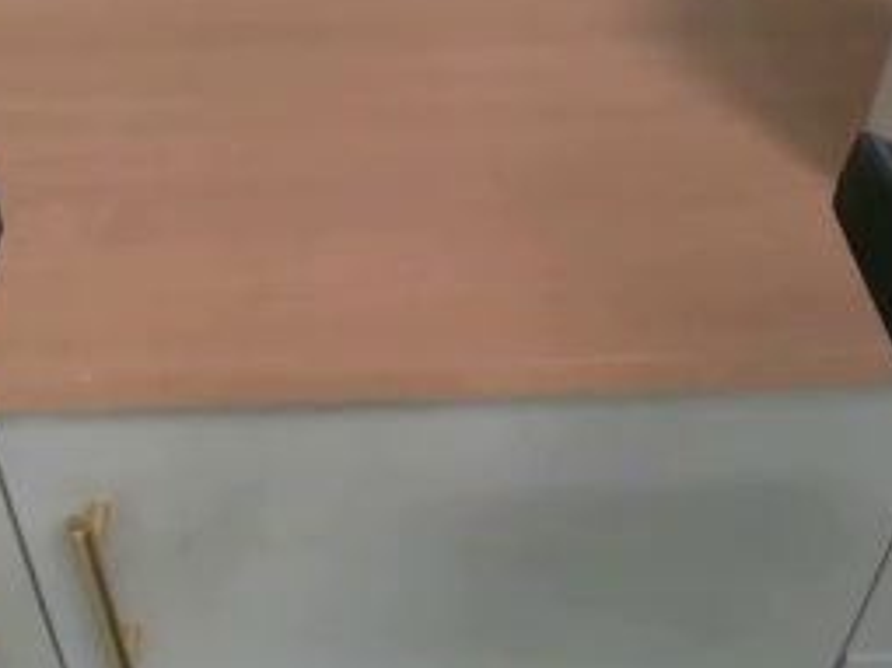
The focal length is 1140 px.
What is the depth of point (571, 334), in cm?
39.3
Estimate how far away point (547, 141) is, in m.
0.489
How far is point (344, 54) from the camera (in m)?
0.552
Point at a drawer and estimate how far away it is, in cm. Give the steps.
Position in the image: (487, 603)
Endpoints: (53, 621), (861, 595)
Size in pixels = sqrt((861 - 53)^2 + (621 - 595)^2) = 808 px
Physical size ≈ 36.2 cm
Depth = focal length * physical size / size in pixels = 1140 * 36.2 / 808 = 51.1 cm
